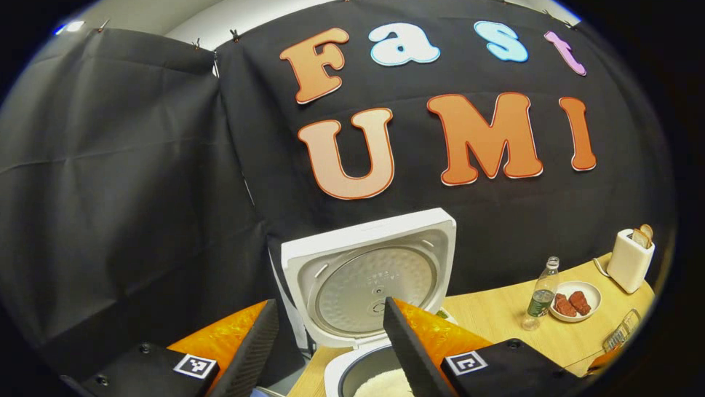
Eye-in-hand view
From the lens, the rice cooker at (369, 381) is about 12.1 inches away.
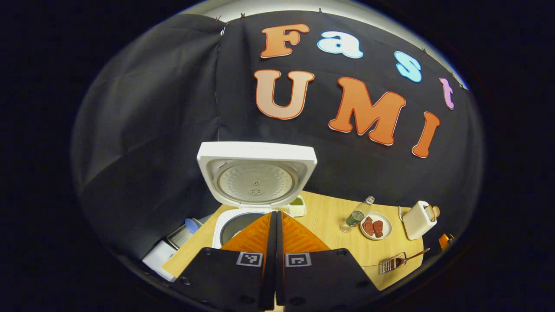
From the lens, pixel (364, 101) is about 19.9 inches away.
